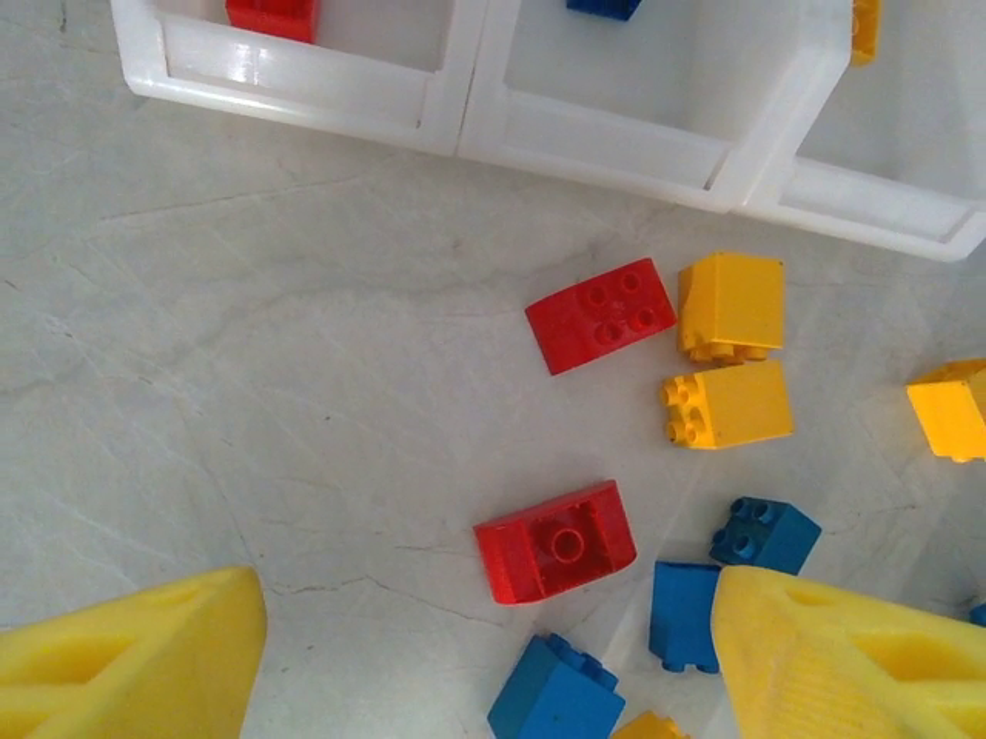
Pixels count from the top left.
1. In order to align with the red lego at x=555, y=542, should the arm translate left or right?
Options: right | left
right
2. What's the along-axis gap between the gripper tips and the red lego at x=555, y=542?
Options: 0.07 meters | 0.12 meters
0.12 meters
